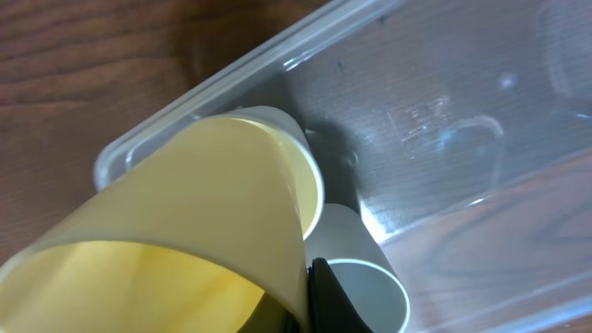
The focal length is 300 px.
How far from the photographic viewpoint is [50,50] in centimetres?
19.6

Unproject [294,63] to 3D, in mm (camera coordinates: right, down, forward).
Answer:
(-5, -70, 199)

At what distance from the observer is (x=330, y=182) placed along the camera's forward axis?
9.15 inches

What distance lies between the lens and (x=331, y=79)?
0.666 feet

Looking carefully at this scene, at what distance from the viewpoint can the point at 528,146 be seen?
221 millimetres

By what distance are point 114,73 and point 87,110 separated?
36 mm

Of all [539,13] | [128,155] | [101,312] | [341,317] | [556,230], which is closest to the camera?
[341,317]

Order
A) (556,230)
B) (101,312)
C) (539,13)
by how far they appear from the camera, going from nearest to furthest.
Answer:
(101,312), (539,13), (556,230)

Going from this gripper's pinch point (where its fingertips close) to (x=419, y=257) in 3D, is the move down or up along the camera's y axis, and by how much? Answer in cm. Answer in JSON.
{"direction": "down", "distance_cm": 4.3}

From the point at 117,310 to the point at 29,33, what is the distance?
7.90 inches

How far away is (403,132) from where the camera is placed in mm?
217

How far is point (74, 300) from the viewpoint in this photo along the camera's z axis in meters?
0.087

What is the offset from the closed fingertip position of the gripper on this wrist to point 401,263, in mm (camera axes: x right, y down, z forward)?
(88, 48, 167)

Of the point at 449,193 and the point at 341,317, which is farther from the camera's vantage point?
the point at 449,193

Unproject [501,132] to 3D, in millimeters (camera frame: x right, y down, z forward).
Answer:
(145, -27, 217)

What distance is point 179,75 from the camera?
0.663ft

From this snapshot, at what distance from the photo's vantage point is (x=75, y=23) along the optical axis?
0.189 m

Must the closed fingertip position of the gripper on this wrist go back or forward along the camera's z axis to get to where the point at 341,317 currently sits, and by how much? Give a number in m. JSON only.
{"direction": "back", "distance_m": 0.036}

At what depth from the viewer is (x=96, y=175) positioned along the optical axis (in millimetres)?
231

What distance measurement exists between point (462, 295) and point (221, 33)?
29.9 cm

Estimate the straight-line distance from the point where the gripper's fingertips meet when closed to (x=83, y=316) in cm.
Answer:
6.5

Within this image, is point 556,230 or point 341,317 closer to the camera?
point 341,317

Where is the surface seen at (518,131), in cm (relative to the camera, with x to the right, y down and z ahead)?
(15.7, -2.7, 21.7)

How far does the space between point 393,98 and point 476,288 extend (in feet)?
0.646

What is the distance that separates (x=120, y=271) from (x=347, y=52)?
0.172 m
